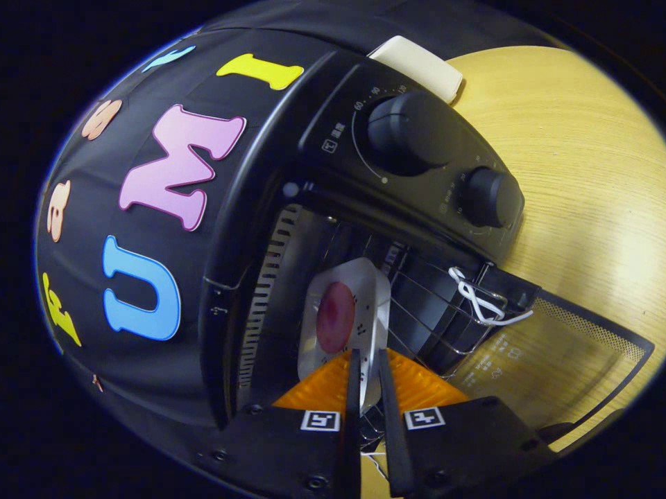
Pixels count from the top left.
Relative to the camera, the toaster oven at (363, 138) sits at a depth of 71 mm.
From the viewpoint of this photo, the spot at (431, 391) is 76 mm away.
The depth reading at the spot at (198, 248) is 534 mm.
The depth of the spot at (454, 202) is 94 mm.
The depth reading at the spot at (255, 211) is 71 mm.
